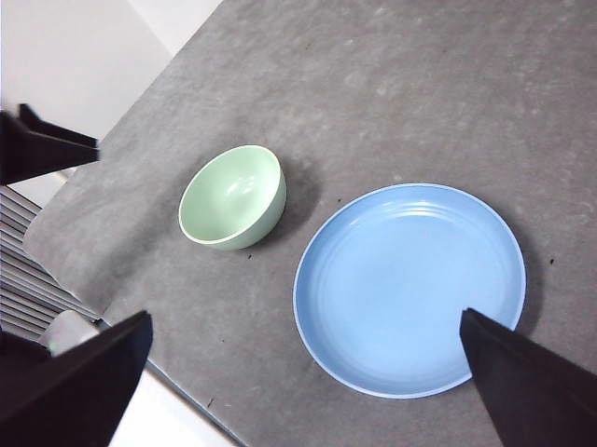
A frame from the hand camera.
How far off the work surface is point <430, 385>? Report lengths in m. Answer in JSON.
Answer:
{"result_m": 0.018}
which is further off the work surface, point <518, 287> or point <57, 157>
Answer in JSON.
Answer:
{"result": "point <57, 157>"}
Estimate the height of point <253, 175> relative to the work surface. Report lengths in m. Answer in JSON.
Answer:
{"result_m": 0.016}
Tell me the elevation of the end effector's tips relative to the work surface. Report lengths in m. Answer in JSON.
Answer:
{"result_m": 0.245}
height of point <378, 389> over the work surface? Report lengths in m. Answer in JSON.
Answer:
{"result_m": 0.021}
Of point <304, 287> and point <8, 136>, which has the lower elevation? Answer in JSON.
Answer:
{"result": "point <304, 287>"}
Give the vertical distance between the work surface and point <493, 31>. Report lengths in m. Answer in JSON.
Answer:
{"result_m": 0.000}
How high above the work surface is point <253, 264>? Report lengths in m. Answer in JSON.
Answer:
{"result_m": 0.000}
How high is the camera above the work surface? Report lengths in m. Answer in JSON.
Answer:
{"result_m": 0.353}
